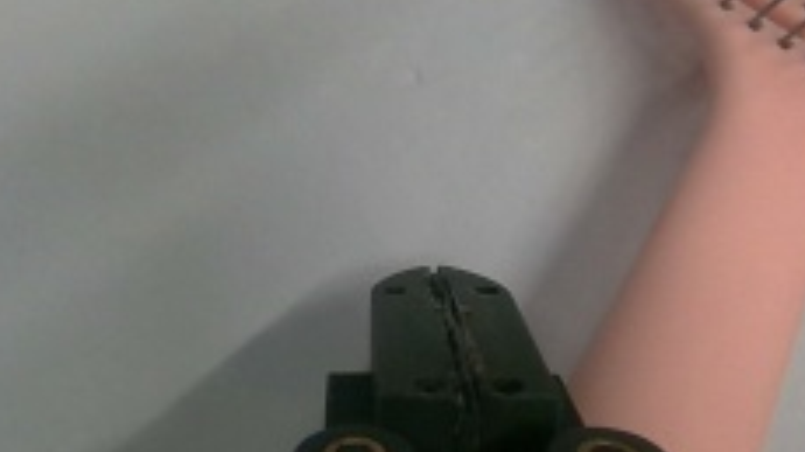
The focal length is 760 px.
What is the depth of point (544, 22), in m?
0.131
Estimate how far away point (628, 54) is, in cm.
12.7
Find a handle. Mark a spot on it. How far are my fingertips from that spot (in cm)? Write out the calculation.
Where the fingertips would meet: pixel (432, 334), depth ≈ 11.4 cm
Handle: pixel (680, 376), depth ≈ 9.1 cm
Forward = object depth - fingertip depth = 9.1 - 11.4 = -2.3 cm
Right of the fingertips ≈ 2.8 cm
Down from the fingertips ≈ 0.4 cm
Total distance = √(forward² + right² + down²) = √((-2.3)² + 2.8² + 0.4²) = 3.6 cm
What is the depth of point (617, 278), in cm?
10.6
